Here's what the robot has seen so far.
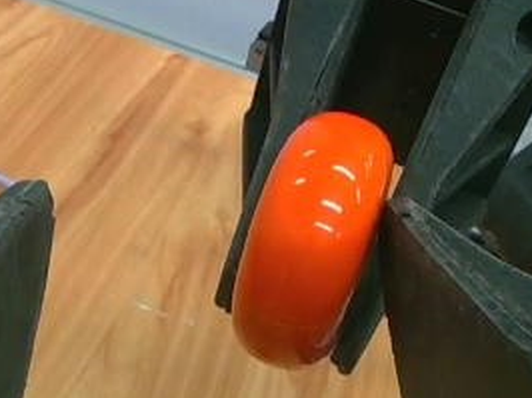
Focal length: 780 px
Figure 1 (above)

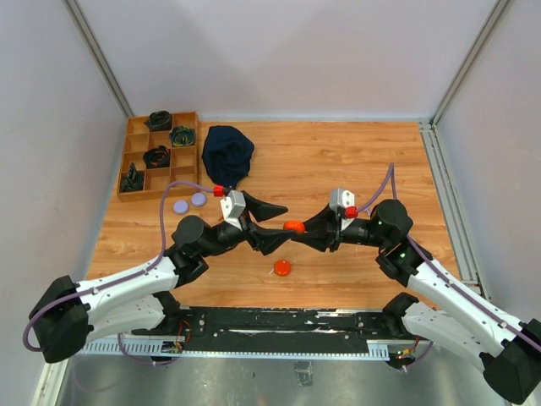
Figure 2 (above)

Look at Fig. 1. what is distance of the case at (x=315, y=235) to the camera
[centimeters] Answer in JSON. {"value_cm": 12.8}
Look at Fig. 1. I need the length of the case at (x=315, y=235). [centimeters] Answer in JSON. {"value_cm": 4.7}
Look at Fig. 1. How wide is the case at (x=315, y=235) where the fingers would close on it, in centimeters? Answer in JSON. {"value_cm": 2.0}
